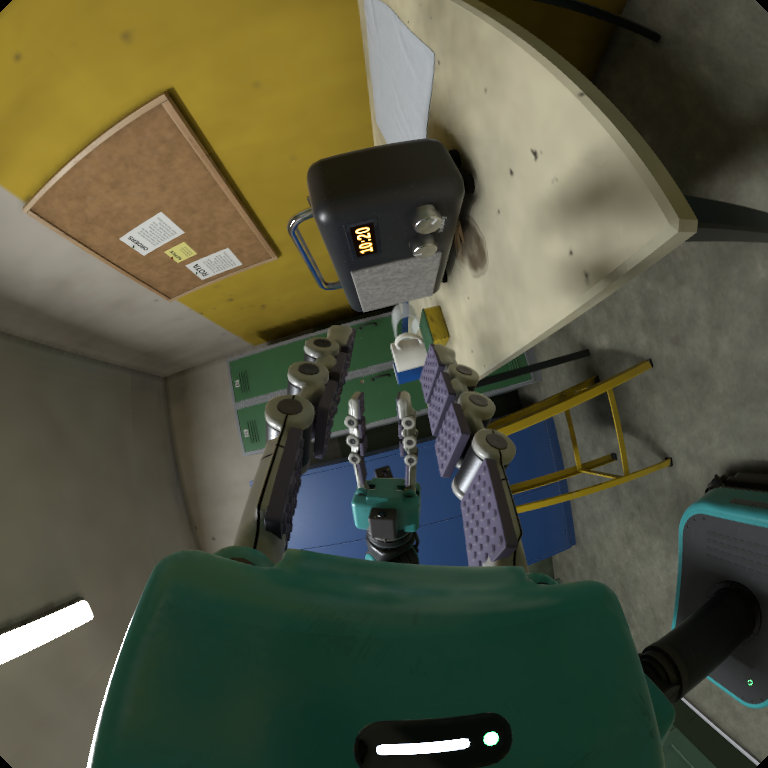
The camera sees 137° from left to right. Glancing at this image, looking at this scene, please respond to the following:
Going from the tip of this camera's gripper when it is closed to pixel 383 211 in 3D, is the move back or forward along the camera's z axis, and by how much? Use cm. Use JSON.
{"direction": "forward", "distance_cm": 10.5}

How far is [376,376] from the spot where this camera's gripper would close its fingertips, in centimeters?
155.8

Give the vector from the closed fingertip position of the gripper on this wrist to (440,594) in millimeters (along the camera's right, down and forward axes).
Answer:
(6, 37, -109)

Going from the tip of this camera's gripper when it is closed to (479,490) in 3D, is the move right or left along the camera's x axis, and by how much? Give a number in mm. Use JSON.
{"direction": "right", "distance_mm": 26}

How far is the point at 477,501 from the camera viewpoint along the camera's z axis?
0.089m

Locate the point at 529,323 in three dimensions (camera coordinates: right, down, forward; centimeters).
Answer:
(12.2, -5.1, 24.7)

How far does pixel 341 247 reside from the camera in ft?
0.972

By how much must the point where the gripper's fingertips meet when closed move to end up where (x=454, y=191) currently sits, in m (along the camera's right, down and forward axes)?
(0.060, -0.166, 0.098)

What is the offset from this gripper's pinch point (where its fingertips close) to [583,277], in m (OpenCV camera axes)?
(0.115, -0.057, 0.007)

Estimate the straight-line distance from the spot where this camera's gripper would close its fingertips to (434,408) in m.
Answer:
0.029

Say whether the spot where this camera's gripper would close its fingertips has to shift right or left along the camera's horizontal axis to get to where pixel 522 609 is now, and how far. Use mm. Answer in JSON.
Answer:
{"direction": "right", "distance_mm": 19}

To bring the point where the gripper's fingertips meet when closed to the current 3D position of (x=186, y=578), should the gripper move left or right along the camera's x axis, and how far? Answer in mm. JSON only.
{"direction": "left", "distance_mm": 29}

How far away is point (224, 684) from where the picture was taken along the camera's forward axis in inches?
0.86

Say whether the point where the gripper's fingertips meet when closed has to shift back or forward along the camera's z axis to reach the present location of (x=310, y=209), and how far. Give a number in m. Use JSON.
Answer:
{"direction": "forward", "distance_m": 0.130}

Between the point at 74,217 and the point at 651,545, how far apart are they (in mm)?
2392

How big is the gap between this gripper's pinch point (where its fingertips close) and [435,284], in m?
0.330

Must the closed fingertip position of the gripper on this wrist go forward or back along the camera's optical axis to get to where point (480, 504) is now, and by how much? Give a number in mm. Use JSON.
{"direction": "back", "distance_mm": 65}

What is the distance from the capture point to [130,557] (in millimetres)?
1365

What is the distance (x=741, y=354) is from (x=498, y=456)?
0.925 metres

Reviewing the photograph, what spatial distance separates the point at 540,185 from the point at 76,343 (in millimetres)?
2182
